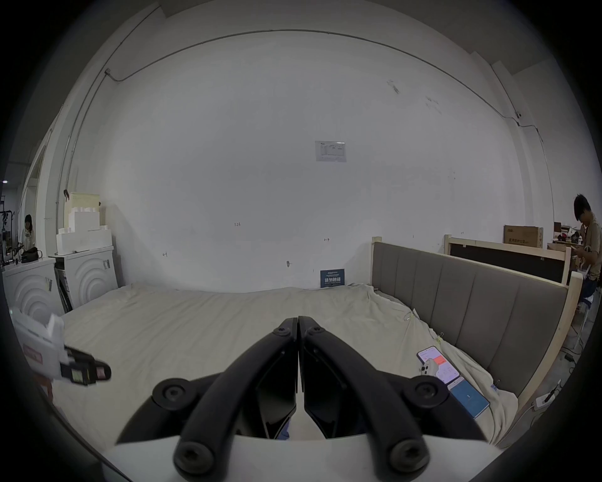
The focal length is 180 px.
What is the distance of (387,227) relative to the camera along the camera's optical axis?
1.253 m

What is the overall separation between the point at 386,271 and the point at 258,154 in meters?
1.135

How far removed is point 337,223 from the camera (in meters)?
1.222

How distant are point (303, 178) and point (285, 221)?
32.1 centimetres

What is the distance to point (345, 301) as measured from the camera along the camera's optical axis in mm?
921

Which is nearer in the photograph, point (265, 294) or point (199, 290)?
point (265, 294)

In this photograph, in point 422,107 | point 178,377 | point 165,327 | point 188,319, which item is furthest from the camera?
point 422,107

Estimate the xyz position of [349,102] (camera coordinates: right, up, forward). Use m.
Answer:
(0.393, 1.139, 1.138)

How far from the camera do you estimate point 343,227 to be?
122.8cm

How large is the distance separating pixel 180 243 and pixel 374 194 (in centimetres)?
149.8

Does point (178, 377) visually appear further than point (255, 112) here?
No

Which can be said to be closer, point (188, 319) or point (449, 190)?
point (188, 319)

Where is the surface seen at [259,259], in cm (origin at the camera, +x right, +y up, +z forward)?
(-28.7, -12.5, 120.1)

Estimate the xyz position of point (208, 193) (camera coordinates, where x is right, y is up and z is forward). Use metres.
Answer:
(-0.660, 0.342, 1.134)

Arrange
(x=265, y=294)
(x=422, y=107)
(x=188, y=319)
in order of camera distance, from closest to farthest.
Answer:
(x=188, y=319), (x=265, y=294), (x=422, y=107)

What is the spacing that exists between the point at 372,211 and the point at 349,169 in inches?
13.77

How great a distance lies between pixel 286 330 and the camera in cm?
8.8

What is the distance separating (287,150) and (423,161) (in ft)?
3.844

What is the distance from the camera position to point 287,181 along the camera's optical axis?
1171 mm

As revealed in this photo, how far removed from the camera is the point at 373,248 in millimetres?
1159

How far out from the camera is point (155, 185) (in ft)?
3.556

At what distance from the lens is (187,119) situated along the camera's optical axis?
41.42 inches

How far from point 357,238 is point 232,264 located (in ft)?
2.980
